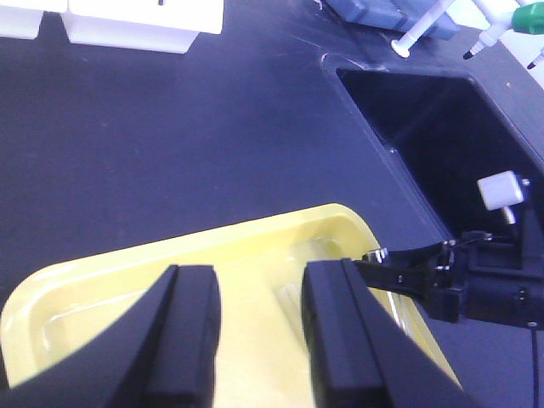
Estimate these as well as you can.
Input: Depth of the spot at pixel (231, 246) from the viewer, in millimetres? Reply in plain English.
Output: The spot at pixel (231, 246) appears at a camera distance of 349 millimetres.
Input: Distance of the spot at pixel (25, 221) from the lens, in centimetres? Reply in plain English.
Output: The depth of the spot at pixel (25, 221) is 30.1 centimetres.
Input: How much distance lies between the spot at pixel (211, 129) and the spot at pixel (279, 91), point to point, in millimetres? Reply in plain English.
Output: The spot at pixel (211, 129) and the spot at pixel (279, 91) sit about 146 millimetres from each other.
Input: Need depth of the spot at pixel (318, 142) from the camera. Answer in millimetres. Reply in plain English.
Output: The range from the camera to the spot at pixel (318, 142) is 534 millimetres.
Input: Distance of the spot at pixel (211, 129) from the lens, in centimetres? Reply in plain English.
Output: Along the camera's viewing axis, the spot at pixel (211, 129) is 44.9 centimetres out.
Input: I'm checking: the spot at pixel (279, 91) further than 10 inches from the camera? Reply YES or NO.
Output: YES
